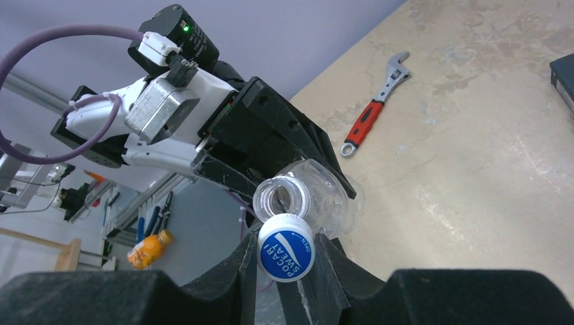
Input: If you measured straight from the spot at [232, 96] to the spot at [420, 308] with a ruler, what would you get, in cm?
Output: about 23.0 cm
Input: I want to know how far the spot at [450, 42] is from the camera. Measure in cm.
Output: about 56.9 cm
Input: What distance is there between the spot at [450, 42] and the spot at [554, 228], in cm?
Output: about 38.1 cm
